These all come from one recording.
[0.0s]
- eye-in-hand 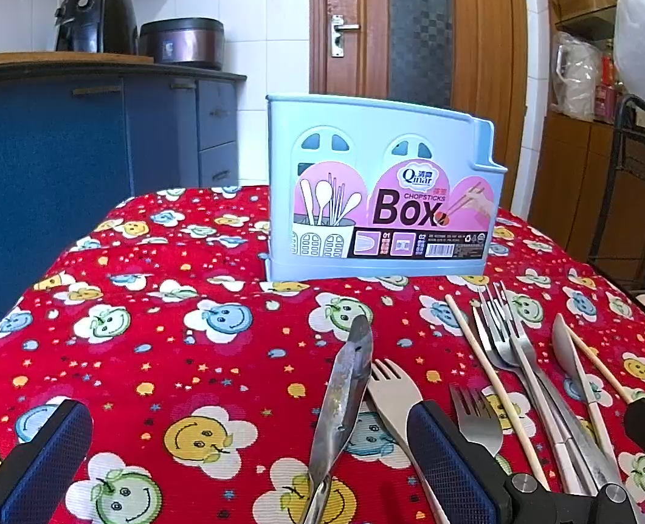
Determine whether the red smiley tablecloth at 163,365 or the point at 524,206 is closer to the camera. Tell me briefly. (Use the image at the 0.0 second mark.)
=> The red smiley tablecloth at 163,365 is in front.
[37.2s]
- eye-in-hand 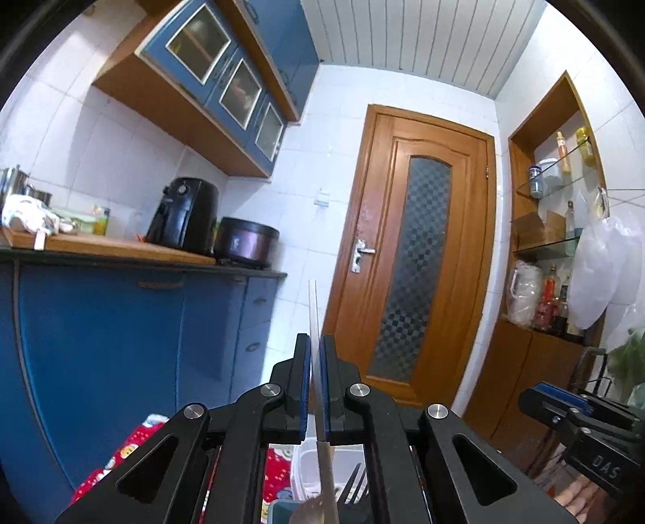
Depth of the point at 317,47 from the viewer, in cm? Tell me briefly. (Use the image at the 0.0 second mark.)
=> Looks like 127.9 cm.
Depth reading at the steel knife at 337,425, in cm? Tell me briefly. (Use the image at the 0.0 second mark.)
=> That's 14.2 cm.
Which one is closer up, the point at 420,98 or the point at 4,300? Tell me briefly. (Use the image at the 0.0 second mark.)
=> The nearer one is the point at 4,300.
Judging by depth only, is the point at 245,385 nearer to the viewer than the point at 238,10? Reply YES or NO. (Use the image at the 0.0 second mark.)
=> YES
